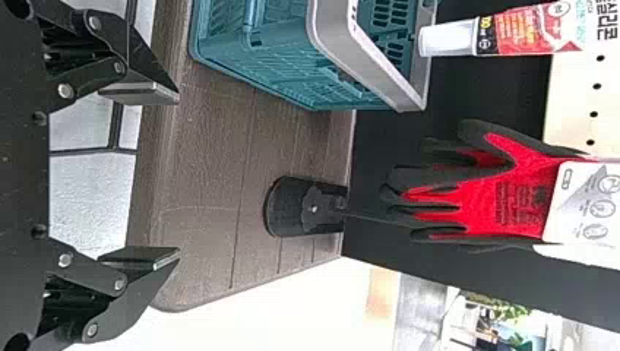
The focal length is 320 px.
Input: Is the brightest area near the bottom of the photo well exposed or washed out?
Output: Washed out
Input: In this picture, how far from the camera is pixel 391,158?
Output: Around 49.9 centimetres.
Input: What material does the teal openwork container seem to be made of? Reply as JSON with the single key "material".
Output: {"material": "plastic"}
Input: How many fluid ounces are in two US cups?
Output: 16 fluid ounces
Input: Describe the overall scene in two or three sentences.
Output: A black two-jawed gripper reaches in from the left toward a brown surface holding a teal basket with a grey rim. Red and black work gloves on a white card and a red and white tube with a white cap are on the right, against a dark panel. The view appears turned sideways, with a bright, washed-out area along the bottom.
